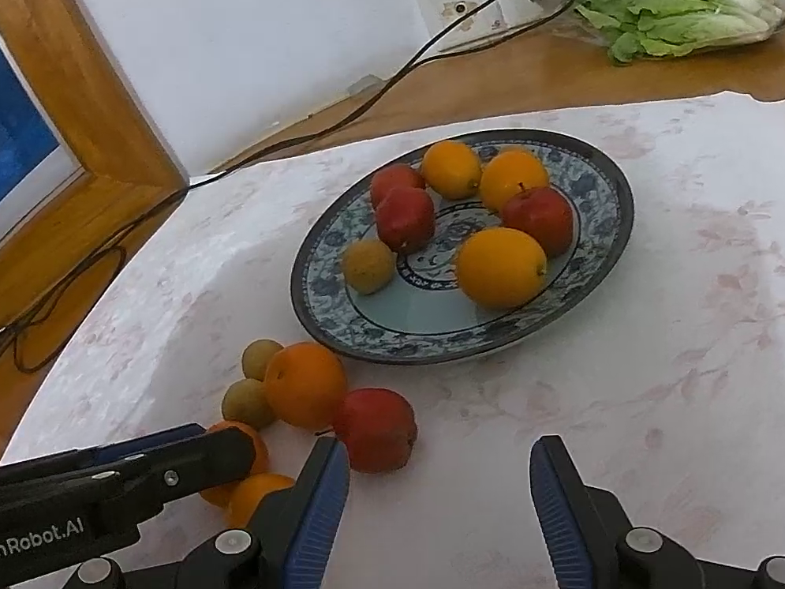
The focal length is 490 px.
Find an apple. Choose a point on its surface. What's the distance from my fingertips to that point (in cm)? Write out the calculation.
Where the fingertips would meet: at (445, 457), depth ≈ 12.9 cm
Apple: at (373, 427), depth ≈ 16.2 cm
Ahead = object depth - fingertip depth = 16.2 - 12.9 = 3.3 cm
Right of the fingertips ≈ -2.4 cm
Down from the fingertips ≈ -0.1 cm
Straight-line distance = √(ahead² + right² + down²) = √(3.3² + (-2.4)² + (-0.1)²) = 4.1 cm
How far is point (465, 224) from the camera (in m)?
0.254
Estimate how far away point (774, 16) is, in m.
0.300
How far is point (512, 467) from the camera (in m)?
0.162
